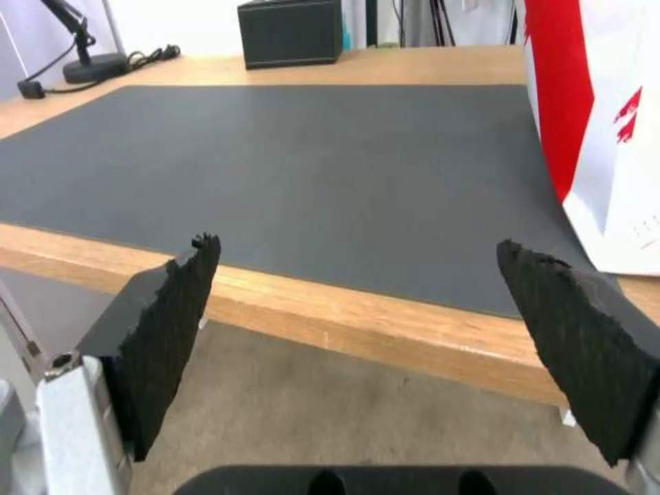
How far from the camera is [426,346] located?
0.775ft

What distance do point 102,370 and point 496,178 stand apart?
37.2 cm

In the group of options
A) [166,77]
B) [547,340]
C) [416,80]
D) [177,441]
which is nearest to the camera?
[547,340]

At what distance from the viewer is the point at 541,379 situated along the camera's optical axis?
21.4 centimetres

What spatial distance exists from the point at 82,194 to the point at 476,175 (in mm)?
467

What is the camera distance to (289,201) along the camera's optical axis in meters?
0.364

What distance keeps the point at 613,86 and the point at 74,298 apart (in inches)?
56.56

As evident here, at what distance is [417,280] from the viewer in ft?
0.881

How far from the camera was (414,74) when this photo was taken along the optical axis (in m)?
0.628

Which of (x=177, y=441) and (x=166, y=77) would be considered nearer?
(x=166, y=77)

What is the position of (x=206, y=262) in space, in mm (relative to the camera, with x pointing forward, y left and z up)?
(118, 44, -3)

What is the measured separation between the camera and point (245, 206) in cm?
36.5

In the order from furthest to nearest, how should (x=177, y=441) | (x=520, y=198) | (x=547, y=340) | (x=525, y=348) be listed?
(x=177, y=441)
(x=520, y=198)
(x=525, y=348)
(x=547, y=340)

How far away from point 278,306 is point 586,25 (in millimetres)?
254

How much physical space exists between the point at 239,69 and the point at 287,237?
0.565 meters

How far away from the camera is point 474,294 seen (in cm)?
25.3

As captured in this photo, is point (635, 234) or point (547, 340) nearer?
point (547, 340)

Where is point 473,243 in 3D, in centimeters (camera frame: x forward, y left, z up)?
(29.2, -12.2, 0.5)

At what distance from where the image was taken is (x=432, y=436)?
3.313ft

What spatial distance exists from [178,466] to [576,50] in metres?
1.159

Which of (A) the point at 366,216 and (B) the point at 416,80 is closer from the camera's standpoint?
(A) the point at 366,216

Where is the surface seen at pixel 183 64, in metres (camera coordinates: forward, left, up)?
(0.851, 0.376, 0.355)

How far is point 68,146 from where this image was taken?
524 mm
